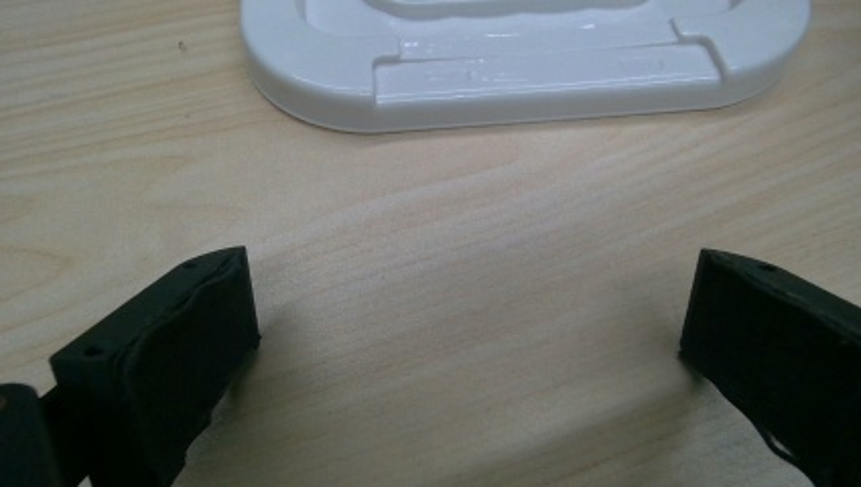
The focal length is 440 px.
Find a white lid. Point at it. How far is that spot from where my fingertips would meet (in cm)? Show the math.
Where the fingertips would meet: pixel (470, 268), depth ≈ 11.2 cm
White lid: pixel (368, 65), depth ≈ 11.6 cm
Ahead = object depth − fingertip depth = 11.6 − 11.2 = 0.4 cm
Right of the fingertips ≈ -2.6 cm
Down from the fingertips ≈ -5.3 cm
Total distance = √(ahead² + right² + down²) = √(0.4² + (-2.6)² + (-5.3)²) = 5.9 cm
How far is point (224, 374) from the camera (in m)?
0.076
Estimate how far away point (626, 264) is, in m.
0.105
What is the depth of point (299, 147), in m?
0.120
